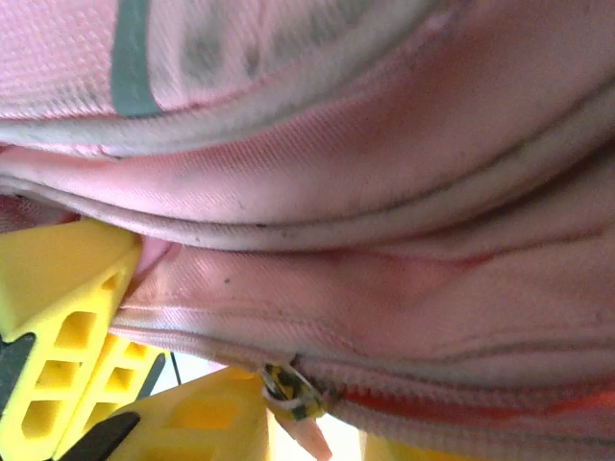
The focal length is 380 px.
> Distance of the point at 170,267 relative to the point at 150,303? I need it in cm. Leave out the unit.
1.1
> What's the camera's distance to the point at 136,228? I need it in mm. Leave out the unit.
97
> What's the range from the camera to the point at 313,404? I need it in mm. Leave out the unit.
69
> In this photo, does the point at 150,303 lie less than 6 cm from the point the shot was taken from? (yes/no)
No
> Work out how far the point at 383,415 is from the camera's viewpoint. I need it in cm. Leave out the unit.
6.3
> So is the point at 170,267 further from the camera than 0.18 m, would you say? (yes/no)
No
